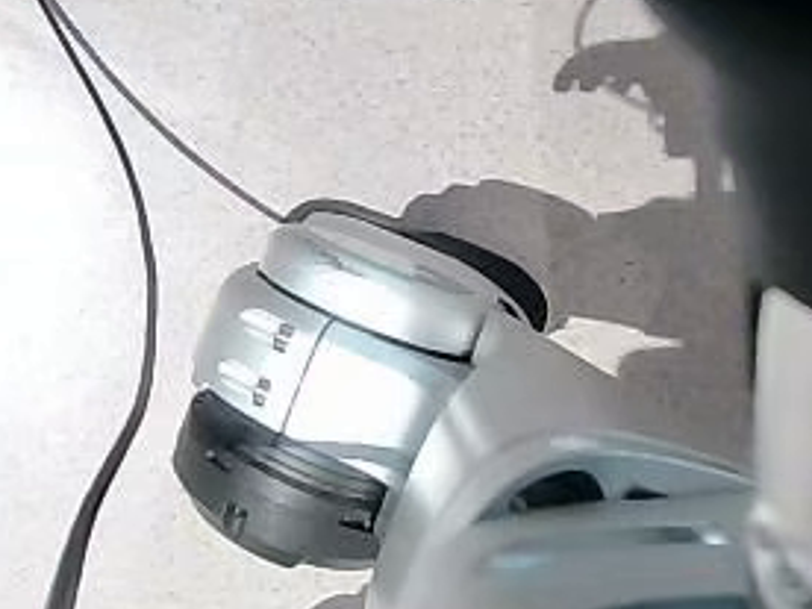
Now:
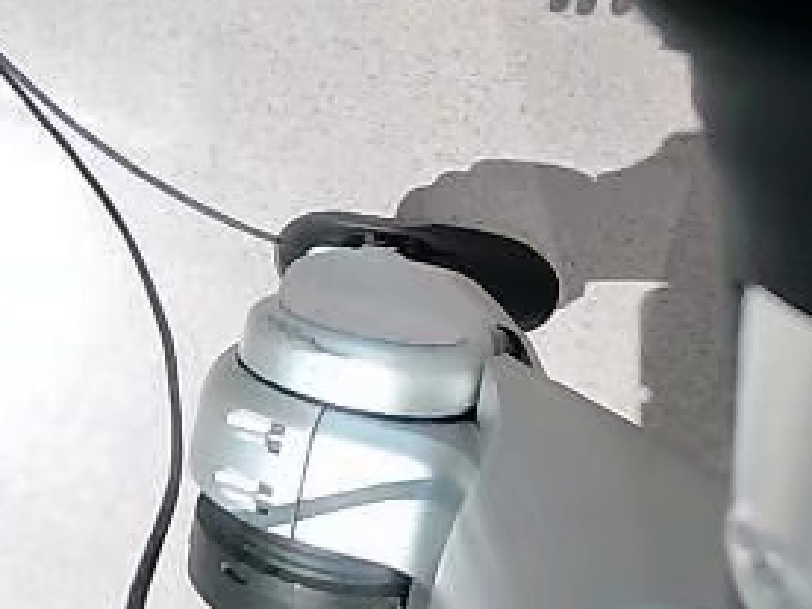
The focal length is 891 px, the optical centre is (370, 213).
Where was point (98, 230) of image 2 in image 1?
[112, 184]
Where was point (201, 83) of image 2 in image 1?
[237, 60]
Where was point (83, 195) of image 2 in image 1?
[104, 148]
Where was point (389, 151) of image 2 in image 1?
[406, 155]
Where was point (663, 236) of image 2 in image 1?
[656, 283]
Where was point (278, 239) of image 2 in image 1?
[285, 221]
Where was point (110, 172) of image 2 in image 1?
[136, 129]
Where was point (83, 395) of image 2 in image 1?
[70, 340]
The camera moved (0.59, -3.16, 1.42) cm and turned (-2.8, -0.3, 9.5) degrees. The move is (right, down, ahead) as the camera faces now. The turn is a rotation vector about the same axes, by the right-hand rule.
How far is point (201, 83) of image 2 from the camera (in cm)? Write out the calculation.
Match in image 1: (237, 60)
Lens distortion: small
Corrected for the turn = (237, 60) rotated by (2.8, 0.3, -9.5) degrees = (213, 39)
Parallax in y = 39 - 83 = -44 px
Pixels from centre = 39 - 213 = -174 px
Depth = (focal length · move down - pixels from centre · move ahead) / parallax = (891 · (-3.16) - (-174) · 1.42) / (-44) = (-2815.56 - (-247.08)) / (-44) = -2568.48 / (-44) = 58.4 cm
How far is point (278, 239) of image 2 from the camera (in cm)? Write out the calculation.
Match in image 1: (285, 221)
Lens distortion: small
Corrected for the turn = (285, 221) rotated by (2.8, 0.3, -9.5) degrees = (289, 191)
Parallax in y = 191 - 239 = -48 px
Pixels from centre = 191 - 213 = -22 px
Depth = (focal length · move down - pixels from centre · move ahead) / parallax = (891 · (-3.16) - (-22) · 1.42) / (-48) = (-2815.56 - (-31.24)) / (-48) = -2784.32 / (-48) = 58.0 cm
